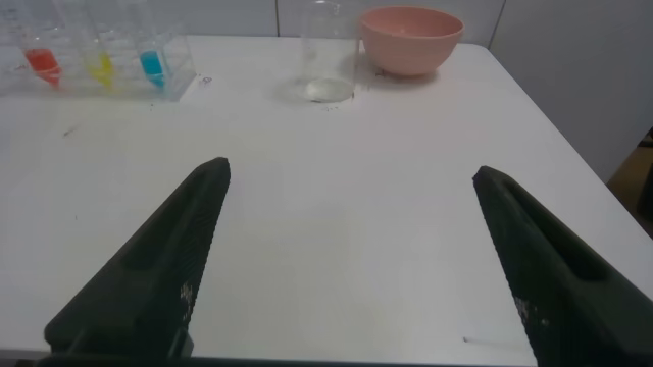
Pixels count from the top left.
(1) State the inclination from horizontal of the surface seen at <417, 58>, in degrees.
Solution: 71 deg
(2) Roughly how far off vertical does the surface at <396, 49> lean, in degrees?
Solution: 18 deg
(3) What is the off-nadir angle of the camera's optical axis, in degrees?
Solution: 48 deg
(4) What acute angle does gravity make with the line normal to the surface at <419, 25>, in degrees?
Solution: 65 deg
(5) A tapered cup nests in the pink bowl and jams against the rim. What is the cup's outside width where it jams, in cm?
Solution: 14.1 cm
